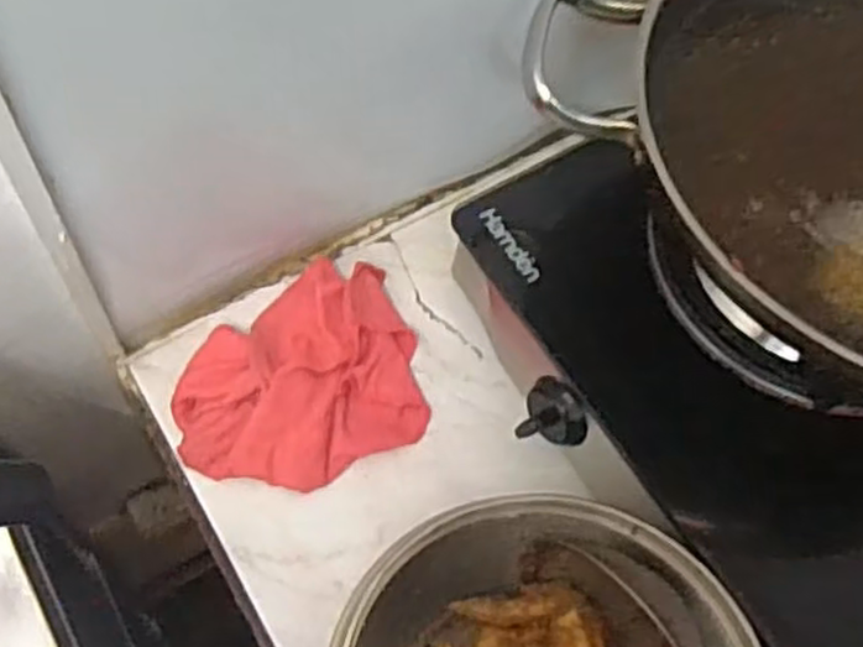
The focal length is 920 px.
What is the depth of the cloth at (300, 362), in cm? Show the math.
Edges: (170, 406), (430, 406)
Physical size ~ 18.7 cm
Size in pixels = 430 - 170 = 260 px
Depth = focal length * physical size / size in pixels = 920 * 18.7 / 260 = 66.2 cm
